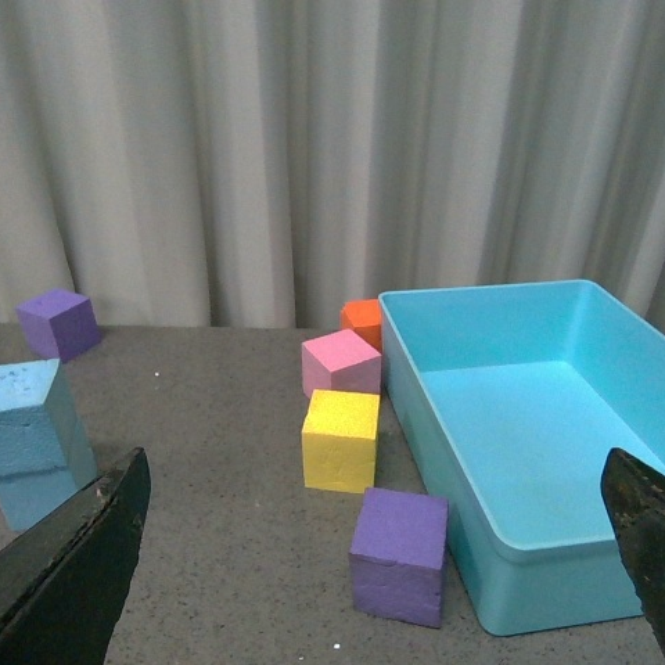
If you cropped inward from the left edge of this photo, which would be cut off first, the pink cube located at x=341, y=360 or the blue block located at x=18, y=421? the blue block
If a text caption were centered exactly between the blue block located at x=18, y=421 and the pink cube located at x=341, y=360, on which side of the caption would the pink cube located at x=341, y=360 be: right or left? right
